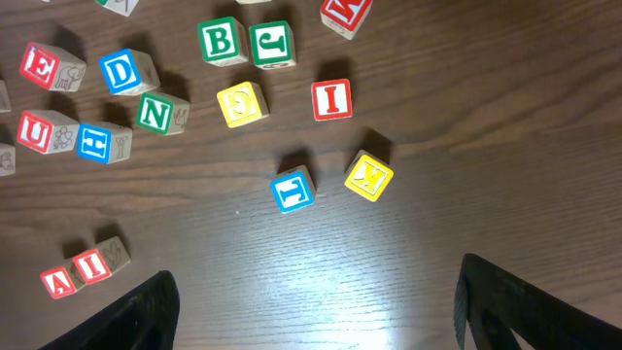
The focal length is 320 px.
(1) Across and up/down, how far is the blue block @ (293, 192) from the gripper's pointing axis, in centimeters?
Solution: left by 1.4, then down by 5.5
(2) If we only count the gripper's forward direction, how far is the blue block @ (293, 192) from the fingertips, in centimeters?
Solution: 16.5
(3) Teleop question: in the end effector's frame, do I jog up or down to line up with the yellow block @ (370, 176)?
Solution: down
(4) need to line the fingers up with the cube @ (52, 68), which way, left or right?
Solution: left
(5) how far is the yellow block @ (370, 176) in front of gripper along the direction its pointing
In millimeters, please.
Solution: 163
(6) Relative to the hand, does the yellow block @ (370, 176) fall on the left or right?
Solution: right
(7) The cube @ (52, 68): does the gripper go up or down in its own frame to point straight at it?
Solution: up
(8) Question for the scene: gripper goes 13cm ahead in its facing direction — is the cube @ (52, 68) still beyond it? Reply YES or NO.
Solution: YES
